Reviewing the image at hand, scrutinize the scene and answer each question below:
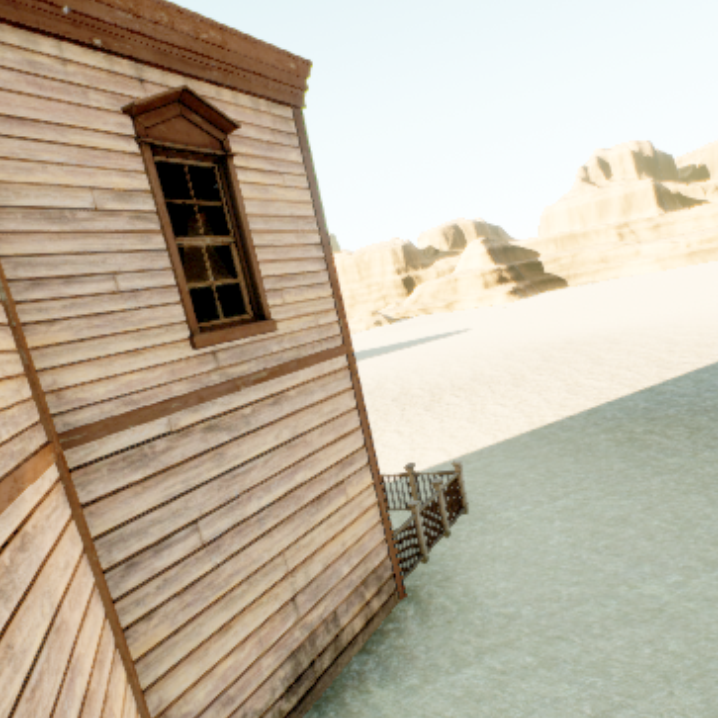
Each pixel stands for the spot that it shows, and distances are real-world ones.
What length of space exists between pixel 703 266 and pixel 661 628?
8485 cm

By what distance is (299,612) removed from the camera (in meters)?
6.74

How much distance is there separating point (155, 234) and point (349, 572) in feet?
14.7

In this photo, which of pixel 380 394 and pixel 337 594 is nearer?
pixel 337 594

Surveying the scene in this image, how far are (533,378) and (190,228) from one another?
18201mm

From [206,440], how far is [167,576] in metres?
1.30

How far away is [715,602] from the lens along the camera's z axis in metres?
6.92

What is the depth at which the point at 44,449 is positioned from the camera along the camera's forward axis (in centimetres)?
417

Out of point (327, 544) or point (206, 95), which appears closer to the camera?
point (206, 95)

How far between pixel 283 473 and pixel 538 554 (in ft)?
15.0

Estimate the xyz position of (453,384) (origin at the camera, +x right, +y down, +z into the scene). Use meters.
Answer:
(4.15, 1.25, 27.34)

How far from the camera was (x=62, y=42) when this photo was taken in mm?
5436

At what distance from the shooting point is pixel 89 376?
5.06m

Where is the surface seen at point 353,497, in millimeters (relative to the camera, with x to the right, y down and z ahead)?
(-69, 1822, 8020)

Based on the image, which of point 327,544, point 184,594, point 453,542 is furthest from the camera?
point 453,542

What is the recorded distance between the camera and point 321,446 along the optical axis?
7.59 meters

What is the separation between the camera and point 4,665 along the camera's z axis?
2.58 m

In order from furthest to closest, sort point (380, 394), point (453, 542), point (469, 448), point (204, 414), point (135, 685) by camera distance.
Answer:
point (380, 394), point (469, 448), point (453, 542), point (204, 414), point (135, 685)

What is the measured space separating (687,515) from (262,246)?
296 inches

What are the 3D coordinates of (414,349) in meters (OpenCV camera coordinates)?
(4.30, -0.47, 48.54)

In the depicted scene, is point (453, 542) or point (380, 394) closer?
point (453, 542)

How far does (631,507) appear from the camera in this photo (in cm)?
1019

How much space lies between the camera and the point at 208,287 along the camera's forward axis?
9171 mm
